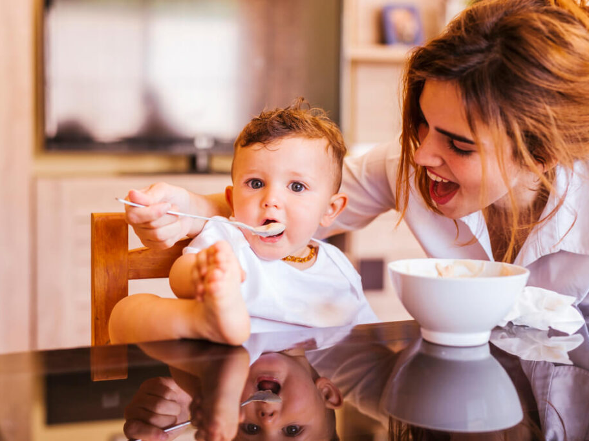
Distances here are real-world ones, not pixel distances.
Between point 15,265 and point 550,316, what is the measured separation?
2.10m

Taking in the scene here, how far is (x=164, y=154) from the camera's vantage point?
2869 mm

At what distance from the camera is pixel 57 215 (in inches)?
96.7

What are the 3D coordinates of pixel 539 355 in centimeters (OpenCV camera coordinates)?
(28, 15, 73)

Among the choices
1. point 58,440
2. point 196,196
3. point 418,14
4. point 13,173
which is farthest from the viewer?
point 418,14

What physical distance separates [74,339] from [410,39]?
2.04 metres

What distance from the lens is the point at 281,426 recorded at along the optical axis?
19.6 inches

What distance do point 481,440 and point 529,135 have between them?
1.74ft

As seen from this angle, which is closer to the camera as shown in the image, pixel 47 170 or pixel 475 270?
pixel 475 270

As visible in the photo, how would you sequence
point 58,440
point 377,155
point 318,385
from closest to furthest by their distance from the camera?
point 58,440
point 318,385
point 377,155

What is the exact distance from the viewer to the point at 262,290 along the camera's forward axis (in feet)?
3.12

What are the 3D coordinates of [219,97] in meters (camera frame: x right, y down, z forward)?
(-0.33, -0.54, 2.85)

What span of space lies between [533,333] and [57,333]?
2.05 metres

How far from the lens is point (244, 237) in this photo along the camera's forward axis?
0.98 m

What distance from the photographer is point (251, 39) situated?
2.85 metres

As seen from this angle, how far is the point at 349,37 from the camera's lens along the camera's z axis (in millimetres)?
3062

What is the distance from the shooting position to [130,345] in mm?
686

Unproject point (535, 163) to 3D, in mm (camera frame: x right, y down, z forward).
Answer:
(357, -84, 959)

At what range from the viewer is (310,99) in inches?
116

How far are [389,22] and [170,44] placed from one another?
1.05 m

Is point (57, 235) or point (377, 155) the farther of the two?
point (57, 235)

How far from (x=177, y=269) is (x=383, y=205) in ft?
2.09
